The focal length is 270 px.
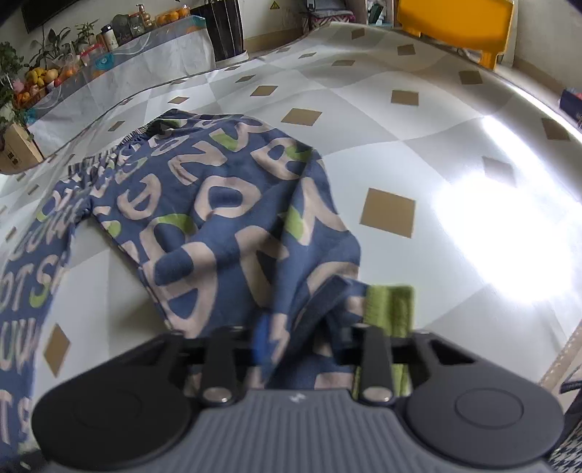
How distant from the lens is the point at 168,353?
0.07 m

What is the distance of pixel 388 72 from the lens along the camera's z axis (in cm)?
40.7

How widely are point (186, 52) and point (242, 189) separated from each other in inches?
59.42

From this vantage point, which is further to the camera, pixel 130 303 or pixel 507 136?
pixel 507 136

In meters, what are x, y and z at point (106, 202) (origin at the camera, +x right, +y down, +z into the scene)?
(-0.241, -0.062, 0.276)

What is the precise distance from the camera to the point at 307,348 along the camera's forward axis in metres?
0.14

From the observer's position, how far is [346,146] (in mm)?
281

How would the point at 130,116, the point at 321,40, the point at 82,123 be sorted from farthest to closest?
the point at 82,123 > the point at 321,40 > the point at 130,116

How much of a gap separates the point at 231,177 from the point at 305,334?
18.9cm

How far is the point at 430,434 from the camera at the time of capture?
0.135ft

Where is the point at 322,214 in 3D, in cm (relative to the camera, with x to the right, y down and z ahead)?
(2.0, -2.9, 21.5)

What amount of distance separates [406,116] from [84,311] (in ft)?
1.47

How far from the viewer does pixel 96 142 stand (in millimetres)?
487

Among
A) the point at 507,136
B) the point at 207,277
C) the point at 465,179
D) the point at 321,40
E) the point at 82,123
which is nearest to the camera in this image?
the point at 207,277

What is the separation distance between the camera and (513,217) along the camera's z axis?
203 millimetres

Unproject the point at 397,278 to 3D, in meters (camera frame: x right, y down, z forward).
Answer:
(0.072, 0.019, 0.184)

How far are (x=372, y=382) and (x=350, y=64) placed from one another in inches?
22.41

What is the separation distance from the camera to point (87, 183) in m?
0.38

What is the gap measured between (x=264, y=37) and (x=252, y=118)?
1.80 m

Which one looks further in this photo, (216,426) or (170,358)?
(170,358)

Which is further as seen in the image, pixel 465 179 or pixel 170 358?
pixel 465 179

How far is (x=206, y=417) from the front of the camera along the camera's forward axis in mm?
49

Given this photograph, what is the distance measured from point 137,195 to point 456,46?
0.69 meters
